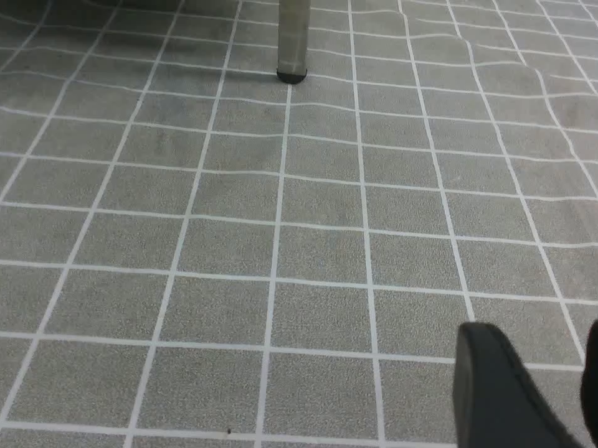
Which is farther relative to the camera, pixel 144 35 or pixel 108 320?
pixel 144 35

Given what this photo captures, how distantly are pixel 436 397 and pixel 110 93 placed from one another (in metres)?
0.28

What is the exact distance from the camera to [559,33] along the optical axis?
51.8 centimetres

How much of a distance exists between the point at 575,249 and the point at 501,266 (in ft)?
0.16

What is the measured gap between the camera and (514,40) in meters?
0.50

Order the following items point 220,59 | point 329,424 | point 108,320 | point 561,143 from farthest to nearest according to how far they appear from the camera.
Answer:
1. point 220,59
2. point 561,143
3. point 108,320
4. point 329,424

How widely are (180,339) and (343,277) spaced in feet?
0.28

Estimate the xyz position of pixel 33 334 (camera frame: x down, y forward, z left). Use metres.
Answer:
(0.047, 0.244, 0.113)

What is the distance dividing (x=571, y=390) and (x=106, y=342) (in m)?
0.20

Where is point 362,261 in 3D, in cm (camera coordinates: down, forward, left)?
(1.9, 28.8, -3.2)

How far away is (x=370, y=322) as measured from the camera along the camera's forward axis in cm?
26.0

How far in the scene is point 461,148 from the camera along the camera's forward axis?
1.214 ft

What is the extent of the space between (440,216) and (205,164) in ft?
0.46

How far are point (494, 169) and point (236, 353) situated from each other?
0.21 meters

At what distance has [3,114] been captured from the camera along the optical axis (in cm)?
35.8

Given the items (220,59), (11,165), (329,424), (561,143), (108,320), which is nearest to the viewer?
(329,424)

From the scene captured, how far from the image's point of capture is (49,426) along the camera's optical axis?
0.21 metres

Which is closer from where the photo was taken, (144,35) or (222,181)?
(222,181)

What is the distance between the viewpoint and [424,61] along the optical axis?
0.45 metres

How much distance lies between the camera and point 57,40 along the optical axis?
431mm

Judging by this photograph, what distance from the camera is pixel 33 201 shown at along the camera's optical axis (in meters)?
0.30

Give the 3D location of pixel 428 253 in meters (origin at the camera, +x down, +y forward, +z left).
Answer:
(0.016, 0.296, -0.068)
